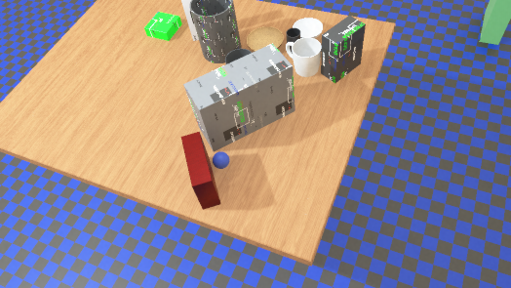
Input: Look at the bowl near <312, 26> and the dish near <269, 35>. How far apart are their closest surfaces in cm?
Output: 3.0 centimeters
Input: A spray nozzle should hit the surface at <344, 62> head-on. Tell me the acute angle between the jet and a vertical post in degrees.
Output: 90 deg
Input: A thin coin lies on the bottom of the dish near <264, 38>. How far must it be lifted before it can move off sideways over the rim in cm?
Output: 1.9 centimeters
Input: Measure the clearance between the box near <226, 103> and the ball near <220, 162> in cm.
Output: 2.5 centimeters
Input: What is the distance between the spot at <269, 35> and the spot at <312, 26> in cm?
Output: 12.6 centimeters
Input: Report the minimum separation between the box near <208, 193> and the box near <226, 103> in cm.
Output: 1.8 centimeters
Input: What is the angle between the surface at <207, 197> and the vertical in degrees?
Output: 0 deg
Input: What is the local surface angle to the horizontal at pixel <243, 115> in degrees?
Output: 90 deg
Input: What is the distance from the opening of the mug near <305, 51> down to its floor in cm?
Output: 7.2 centimeters
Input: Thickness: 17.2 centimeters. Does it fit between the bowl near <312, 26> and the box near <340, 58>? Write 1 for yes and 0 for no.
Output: 0
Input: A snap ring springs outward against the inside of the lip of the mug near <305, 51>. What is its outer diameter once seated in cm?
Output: 7.2 centimeters
